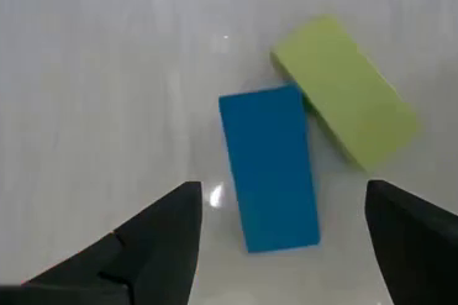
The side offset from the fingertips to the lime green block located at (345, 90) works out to 2 cm right.
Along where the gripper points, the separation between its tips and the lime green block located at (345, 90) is 5 cm.
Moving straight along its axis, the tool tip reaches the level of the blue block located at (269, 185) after 4 cm.
